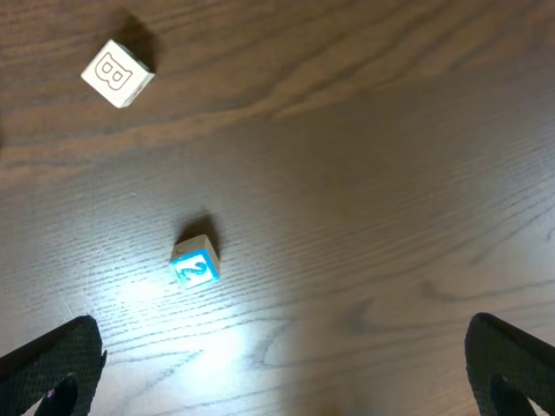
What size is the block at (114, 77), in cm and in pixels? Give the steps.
Physical size ~ 3.2 cm
Endpoints: (101, 93), (133, 55)
Size in pixels = sqrt((133 - 101)**2 + (93 - 55)**2) = 50 px
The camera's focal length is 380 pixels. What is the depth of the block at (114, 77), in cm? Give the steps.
Depth = focal length * physical size / size in pixels = 380 * 3.2 / 50 = 24.3 cm
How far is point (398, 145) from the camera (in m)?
0.31
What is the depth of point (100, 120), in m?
0.27
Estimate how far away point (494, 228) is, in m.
0.34
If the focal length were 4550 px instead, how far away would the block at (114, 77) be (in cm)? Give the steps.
Depth = focal length * physical size / size in pixels = 4550 * 3.2 / 50 = 291.2 cm
